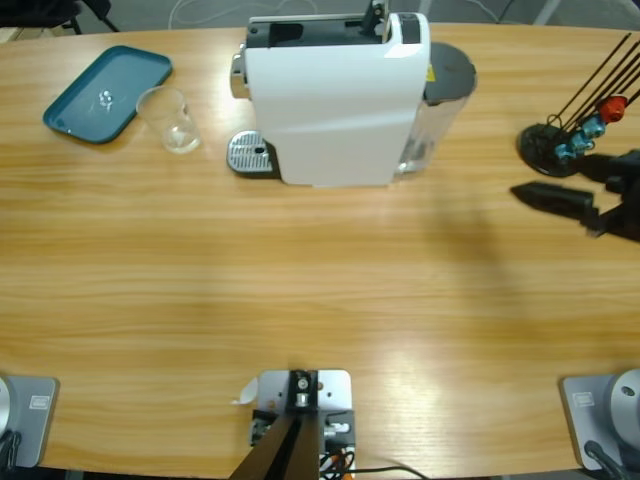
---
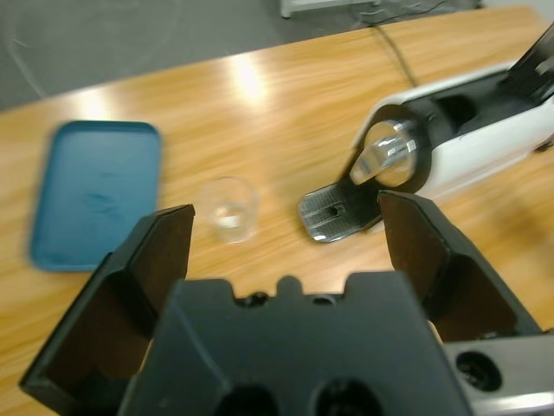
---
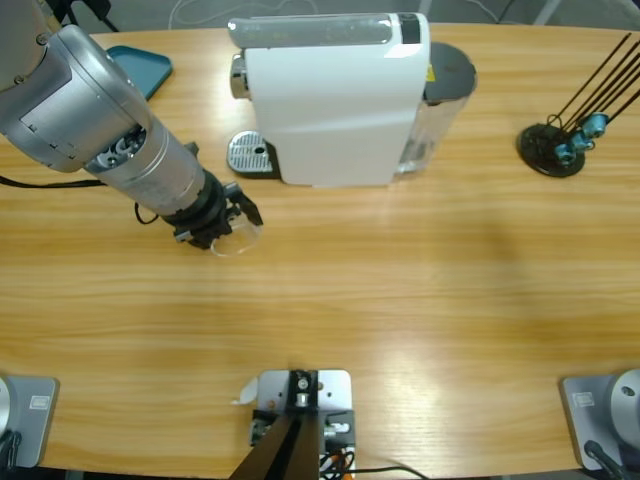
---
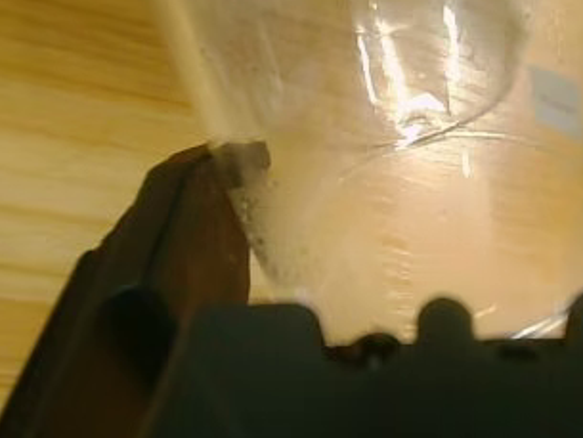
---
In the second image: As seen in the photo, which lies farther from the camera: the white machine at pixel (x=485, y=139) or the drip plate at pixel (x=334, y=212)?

the drip plate

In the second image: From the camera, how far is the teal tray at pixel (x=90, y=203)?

~37.7cm

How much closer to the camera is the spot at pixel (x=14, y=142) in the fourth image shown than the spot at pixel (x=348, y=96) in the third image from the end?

35.6cm

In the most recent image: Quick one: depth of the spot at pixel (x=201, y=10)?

~11.0cm

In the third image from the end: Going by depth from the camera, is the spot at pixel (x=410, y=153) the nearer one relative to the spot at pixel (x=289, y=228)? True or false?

true

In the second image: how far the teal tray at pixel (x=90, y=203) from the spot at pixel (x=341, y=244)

~38.1cm

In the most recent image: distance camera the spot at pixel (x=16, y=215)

~15.6cm

